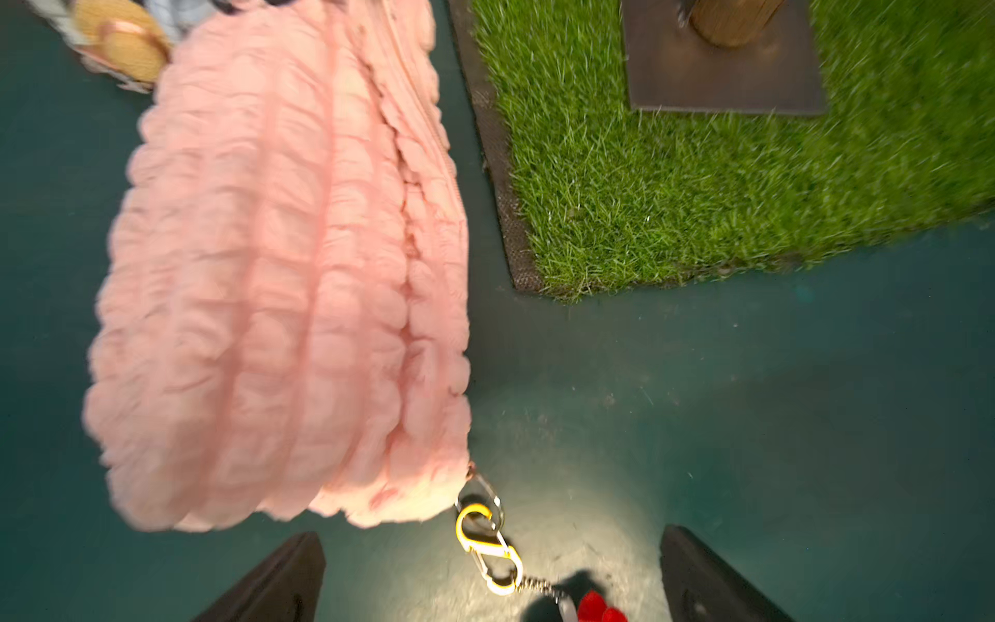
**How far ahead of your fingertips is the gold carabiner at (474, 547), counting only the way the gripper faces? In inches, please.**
2.6 in.

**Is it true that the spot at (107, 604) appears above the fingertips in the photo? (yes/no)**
No.

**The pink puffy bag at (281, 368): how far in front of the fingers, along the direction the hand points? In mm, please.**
59 mm.

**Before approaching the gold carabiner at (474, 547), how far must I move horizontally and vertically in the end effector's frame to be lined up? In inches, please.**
Left by 0.4 in, then down by 4.3 in.

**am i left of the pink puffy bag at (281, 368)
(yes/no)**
No.

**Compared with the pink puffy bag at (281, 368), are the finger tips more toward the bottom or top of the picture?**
Bottom.

